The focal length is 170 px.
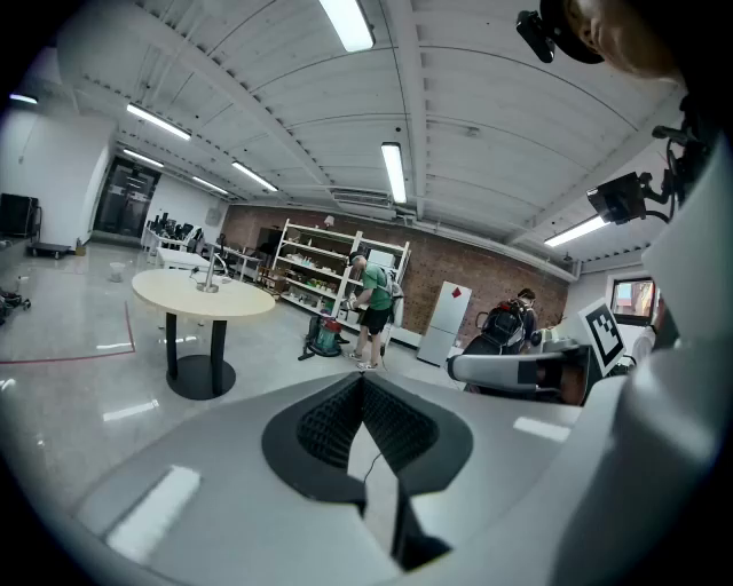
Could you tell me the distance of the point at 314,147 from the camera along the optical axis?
2254 mm

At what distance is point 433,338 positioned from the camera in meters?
2.924

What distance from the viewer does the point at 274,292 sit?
3.878 metres

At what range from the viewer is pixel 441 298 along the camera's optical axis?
289.8cm

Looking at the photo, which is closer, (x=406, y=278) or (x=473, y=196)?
(x=473, y=196)

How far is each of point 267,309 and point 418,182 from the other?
2.490m

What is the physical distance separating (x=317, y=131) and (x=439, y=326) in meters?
3.649

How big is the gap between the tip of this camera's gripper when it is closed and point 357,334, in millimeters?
3472

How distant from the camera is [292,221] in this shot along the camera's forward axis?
4.750 metres

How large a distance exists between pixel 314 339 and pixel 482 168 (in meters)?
3.174

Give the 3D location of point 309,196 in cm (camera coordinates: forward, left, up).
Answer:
(447.8, 144.1, 264.3)

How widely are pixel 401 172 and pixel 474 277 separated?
2.662 meters

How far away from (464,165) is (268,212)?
18.301 feet

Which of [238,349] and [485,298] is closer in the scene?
[238,349]

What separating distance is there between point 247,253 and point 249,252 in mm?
52

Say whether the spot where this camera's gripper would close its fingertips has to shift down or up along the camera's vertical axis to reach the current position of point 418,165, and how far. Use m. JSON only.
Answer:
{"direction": "up", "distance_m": 1.604}

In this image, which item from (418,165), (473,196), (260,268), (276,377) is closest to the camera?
(276,377)

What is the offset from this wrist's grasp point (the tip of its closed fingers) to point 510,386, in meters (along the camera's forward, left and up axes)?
(-0.011, -0.108, -0.023)

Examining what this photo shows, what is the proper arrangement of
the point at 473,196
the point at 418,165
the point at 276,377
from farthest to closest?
1. the point at 473,196
2. the point at 418,165
3. the point at 276,377

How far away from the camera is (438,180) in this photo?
7.380 feet

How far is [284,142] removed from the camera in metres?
1.983

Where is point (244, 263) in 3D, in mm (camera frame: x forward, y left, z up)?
(4326, 3265, 711)

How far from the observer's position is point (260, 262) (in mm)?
4773

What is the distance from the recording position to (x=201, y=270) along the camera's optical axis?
1509 mm

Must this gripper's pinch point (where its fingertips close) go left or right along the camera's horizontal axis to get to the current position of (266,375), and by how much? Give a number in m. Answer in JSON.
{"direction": "left", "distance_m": 0.884}

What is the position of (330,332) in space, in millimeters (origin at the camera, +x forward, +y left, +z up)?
(2263, 405, -585)

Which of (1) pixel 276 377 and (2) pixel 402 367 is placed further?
(2) pixel 402 367
